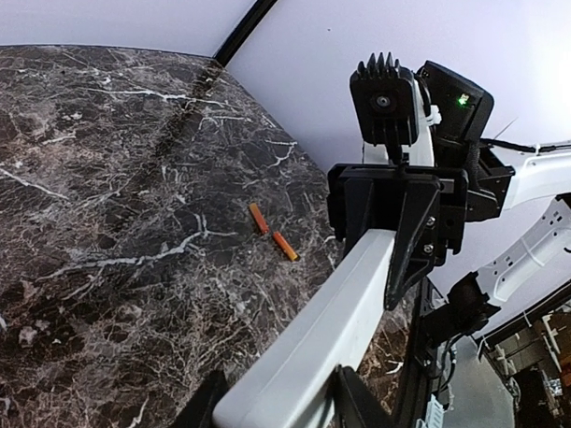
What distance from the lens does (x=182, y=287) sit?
0.280 metres

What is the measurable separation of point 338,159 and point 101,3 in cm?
59.1

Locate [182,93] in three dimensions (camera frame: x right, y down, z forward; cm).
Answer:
(-17.2, -20.3, 49.7)

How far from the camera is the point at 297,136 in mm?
760

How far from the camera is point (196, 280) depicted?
0.297 metres

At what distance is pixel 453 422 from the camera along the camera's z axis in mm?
417

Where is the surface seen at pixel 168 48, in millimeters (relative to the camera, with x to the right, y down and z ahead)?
(-249, -357, 595)

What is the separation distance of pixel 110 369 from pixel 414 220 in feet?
0.749

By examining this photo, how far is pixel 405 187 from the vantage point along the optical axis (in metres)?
0.194

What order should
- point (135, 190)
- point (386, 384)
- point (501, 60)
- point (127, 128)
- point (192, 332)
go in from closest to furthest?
point (192, 332), point (135, 190), point (127, 128), point (386, 384), point (501, 60)

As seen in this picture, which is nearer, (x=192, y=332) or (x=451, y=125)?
(x=451, y=125)

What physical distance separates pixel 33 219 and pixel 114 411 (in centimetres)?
16.7

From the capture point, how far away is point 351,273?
13.2 cm

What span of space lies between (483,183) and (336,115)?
0.488 metres

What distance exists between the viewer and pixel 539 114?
0.507 meters

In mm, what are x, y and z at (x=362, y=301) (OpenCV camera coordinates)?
(28, 32, 112)

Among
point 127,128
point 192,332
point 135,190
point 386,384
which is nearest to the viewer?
point 192,332

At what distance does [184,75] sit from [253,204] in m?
0.313

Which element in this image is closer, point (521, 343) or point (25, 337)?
point (25, 337)

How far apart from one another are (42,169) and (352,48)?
64.8cm

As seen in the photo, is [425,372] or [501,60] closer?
[425,372]

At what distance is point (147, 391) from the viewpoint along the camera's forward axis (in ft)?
0.649

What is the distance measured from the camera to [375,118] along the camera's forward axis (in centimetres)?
17.8
